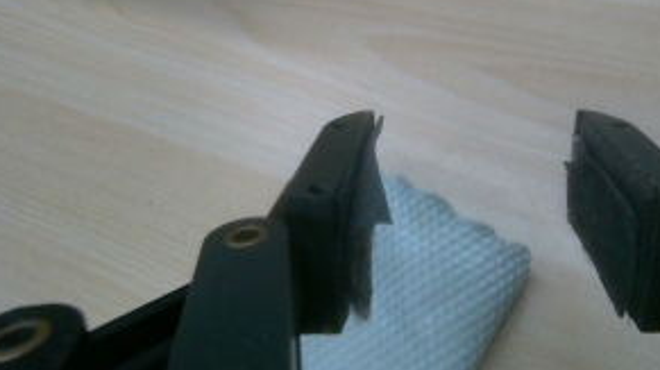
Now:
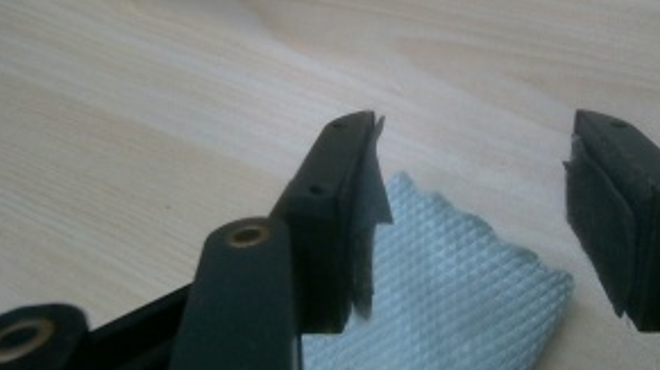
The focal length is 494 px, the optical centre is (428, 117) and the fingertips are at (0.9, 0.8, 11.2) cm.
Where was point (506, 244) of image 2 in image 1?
[465, 219]
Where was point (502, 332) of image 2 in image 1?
[462, 303]
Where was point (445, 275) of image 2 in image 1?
[409, 252]
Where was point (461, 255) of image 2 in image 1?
[424, 232]
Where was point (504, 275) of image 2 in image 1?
[463, 250]
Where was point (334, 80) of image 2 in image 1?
[308, 77]
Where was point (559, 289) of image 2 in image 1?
[515, 261]
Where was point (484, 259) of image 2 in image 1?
[444, 235]
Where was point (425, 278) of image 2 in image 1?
[391, 256]
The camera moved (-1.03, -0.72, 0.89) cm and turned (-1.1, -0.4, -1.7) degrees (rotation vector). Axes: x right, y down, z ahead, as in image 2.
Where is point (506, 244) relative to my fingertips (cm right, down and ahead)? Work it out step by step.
Match in image 1: (465, 219)
Lens distortion: small
With the camera's turn undone = (465, 219) rotated by (1.1, 0.4, 1.7) degrees = (465, 210)
Parallax in x = 465 - 506 = -41 px
Pixels from centre = 465 - 428 = 37 px
Depth = (focal length · move right - pixels from centre · move ahead) / parallax = (494 · (-1.03) - 37 · 0.89) / (-41) = (-508.82 - 32.93) / (-41) = -541.75 / (-41) = 13.2 cm
Right of the camera = (x - centre x) · depth / focal length = (506 - 428) · 13.2 / 494 = 2.1 cm
Down from the camera = (y - centre y) · depth / focal length = (244 - 117) · 13.2 / 494 = 3.4 cm
Offset = (right, down, depth) - fingertips = (2.1, 3.4, 13.2) - (0.9, 0.8, 11.2) = (1.2, 2.6, 2.0) cm
Between the fingers? no
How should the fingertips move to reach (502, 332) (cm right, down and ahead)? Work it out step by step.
Match in image 1: (462, 303)
Lens distortion: small
With the camera's turn undone = (462, 303) rotated by (1.1, 0.4, 1.7) degrees = (460, 293)
Parallax in x = 460 - 502 = -42 px
Pixels from centre = 460 - 428 = 32 px
Depth = (focal length · move right - pixels from centre · move ahead) / parallax = (494 · (-1.03) - 32 · 0.89) / (-42) = (-508.82 - 28.48) / (-42) = -537.3 / (-42) = 12.8 cm
Right of the camera = (x - centre x) · depth / focal length = (502 - 428) · 12.8 / 494 = 1.9 cm
Down from the camera = (y - centre y) · depth / focal length = (332 - 117) · 12.8 / 494 = 5.6 cm
Offset = (right, down, depth) - fingertips = (1.9, 5.6, 12.8) - (0.9, 0.8, 11.2) = (1.0, 4.8, 1.6) cm
Between the fingers? no
